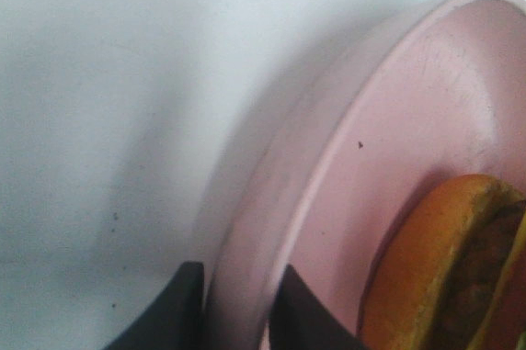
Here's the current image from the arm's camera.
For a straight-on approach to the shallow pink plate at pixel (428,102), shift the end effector 64mm to the right and 40mm up.
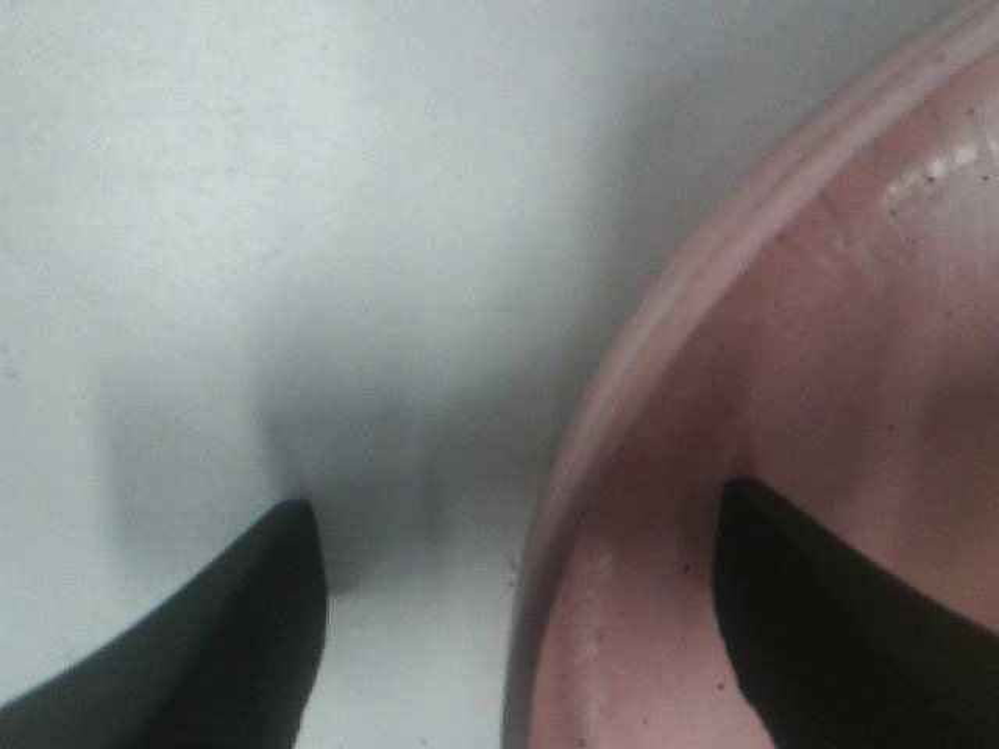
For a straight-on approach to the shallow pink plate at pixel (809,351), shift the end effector 45mm to the right and 31mm up.
